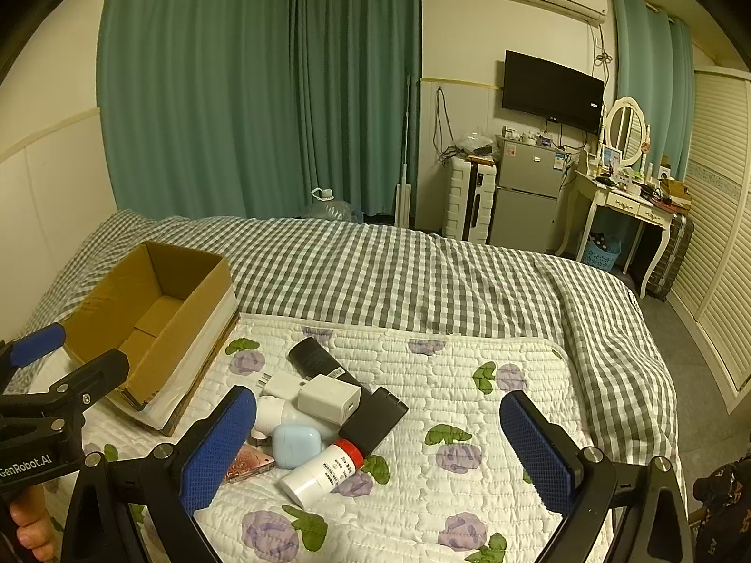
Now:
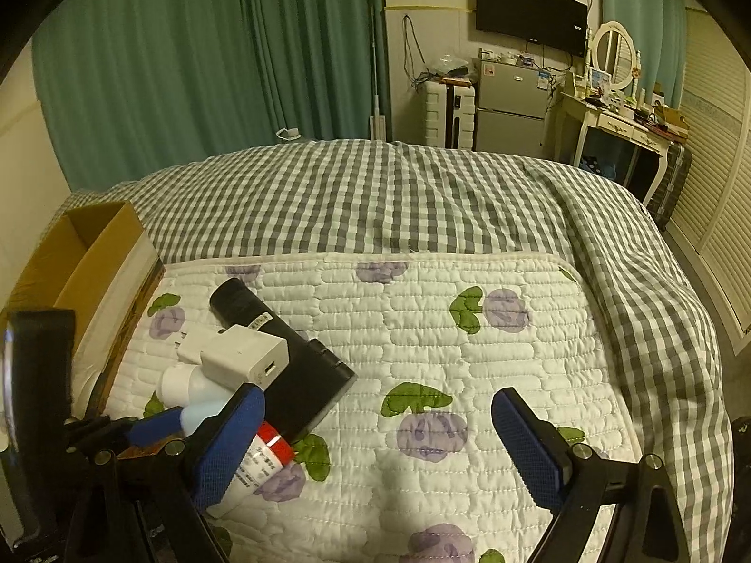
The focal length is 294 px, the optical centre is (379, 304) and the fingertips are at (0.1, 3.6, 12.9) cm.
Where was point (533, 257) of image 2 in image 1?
[533, 341]
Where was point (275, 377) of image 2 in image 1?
[352, 412]
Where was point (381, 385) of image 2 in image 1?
[424, 425]
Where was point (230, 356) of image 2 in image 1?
[327, 395]
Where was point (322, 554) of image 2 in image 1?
[387, 531]
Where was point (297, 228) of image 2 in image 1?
[363, 305]
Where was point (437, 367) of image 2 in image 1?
[462, 415]
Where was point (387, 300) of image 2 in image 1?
[430, 368]
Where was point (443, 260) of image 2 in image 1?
[470, 341]
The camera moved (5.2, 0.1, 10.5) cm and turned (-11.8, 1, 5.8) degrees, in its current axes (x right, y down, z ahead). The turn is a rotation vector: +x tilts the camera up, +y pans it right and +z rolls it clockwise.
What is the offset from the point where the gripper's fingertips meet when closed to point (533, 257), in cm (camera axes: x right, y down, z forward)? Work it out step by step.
Same point in image 1: (533, 341)
Lens distortion: too large to triangulate
Estimated depth: about 26.2 cm
Right of the camera: about 15.4 cm
Down from the camera: about -4.7 cm
From the fingertips = (right, down, depth) - fingertips = (15.4, -4.7, 26.2) - (0.1, 3.6, 12.9) = (15.3, -8.3, 13.3) cm
Would the fingertips close on that exact spot? no
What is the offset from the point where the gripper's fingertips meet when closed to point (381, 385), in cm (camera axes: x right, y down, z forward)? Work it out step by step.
Same point in image 1: (424, 425)
Lens distortion: too large to triangulate
Estimated depth: about 21.3 cm
Right of the camera = (x - centre x) * depth / focal length = (381 - 379) * 21.3 / 294 = 0.1 cm
Down from the camera = (y - centre y) * depth / focal length = (385 - 304) * 21.3 / 294 = 5.9 cm
From the fingertips = (right, down, depth) - fingertips = (0.1, 5.9, 21.3) - (0.1, 3.6, 12.9) = (0.0, 2.3, 8.4) cm
Would the fingertips close on that exact spot? no
